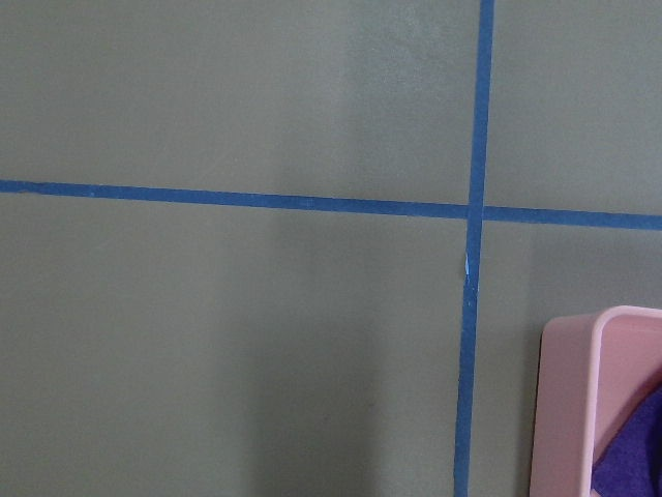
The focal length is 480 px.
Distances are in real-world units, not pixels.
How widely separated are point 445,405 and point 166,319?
209mm

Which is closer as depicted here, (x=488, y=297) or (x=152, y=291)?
(x=488, y=297)

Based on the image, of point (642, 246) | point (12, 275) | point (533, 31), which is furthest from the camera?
point (12, 275)

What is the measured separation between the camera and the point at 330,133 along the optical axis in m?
0.354

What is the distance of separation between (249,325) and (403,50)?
0.761 feet

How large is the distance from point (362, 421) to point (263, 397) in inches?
2.84

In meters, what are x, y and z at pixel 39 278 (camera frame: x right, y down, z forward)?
(-0.225, 0.024, 0.367)

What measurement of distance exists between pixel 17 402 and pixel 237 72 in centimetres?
29.9

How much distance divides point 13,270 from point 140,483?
7.41 inches

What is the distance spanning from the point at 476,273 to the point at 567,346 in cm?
8.3

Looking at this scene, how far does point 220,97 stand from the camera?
365mm

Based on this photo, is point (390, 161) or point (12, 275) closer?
point (390, 161)

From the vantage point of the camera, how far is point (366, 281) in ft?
1.119

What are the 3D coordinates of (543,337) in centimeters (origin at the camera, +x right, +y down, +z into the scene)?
(14.0, 6.0, 31.8)

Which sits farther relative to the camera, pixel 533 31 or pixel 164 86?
pixel 164 86

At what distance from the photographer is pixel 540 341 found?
32.5 centimetres

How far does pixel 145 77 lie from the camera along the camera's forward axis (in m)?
0.374

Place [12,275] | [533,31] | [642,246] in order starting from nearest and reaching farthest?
[642,246], [533,31], [12,275]

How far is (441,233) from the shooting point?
13.33 inches

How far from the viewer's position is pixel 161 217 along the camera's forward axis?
0.362 m

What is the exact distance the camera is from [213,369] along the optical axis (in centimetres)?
34.6

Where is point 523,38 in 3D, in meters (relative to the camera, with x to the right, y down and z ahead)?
(0.139, -0.150, 0.345)

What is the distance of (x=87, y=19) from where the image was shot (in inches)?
15.10
